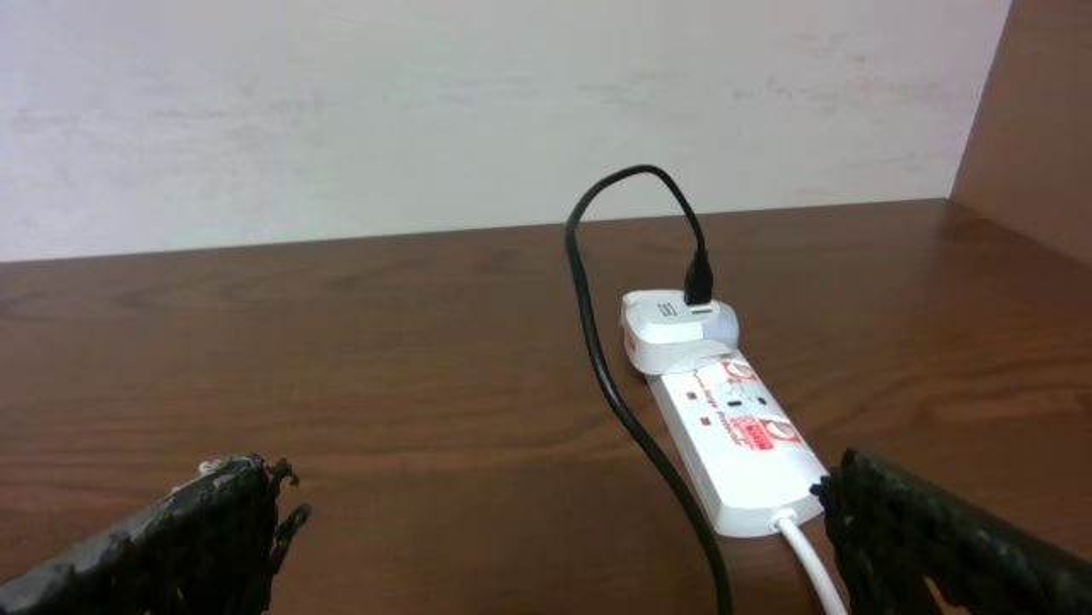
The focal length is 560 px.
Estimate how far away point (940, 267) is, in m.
0.52
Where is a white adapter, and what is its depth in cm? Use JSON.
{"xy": [756, 468], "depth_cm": 28.5}
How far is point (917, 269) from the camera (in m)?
0.52
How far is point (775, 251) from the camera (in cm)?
55.8
